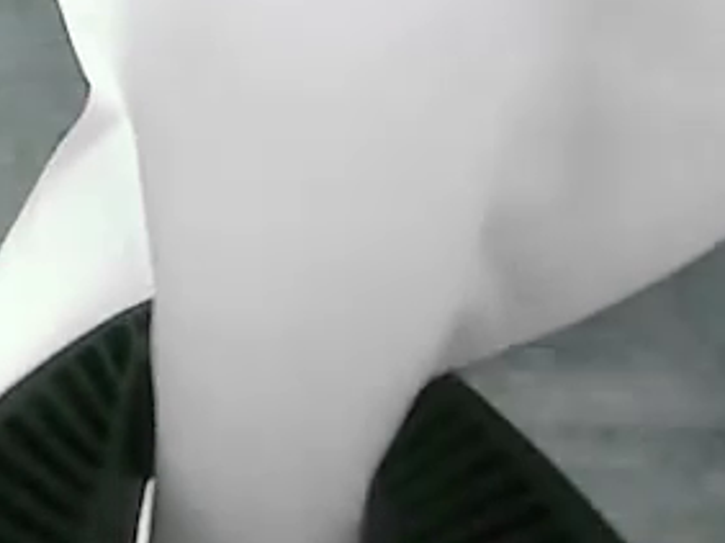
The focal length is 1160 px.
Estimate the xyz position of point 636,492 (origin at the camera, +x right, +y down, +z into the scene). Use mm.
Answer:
(51, 41, 226)

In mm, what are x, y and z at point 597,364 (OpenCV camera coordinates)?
(43, 17, 219)

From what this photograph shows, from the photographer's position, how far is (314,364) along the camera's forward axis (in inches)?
5.02

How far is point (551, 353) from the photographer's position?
219 millimetres

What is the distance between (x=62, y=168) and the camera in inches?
8.36

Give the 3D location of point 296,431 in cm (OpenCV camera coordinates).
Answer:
(-0.7, 1.7, 12.5)

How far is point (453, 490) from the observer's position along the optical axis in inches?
4.11

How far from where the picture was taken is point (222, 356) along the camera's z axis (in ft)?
0.421

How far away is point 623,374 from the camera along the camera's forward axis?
219mm

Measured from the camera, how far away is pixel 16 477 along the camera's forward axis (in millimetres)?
101

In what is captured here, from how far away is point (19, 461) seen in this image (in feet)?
0.338

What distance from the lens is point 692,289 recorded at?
21.3 cm

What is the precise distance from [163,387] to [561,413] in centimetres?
11.2

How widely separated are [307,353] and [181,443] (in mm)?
16
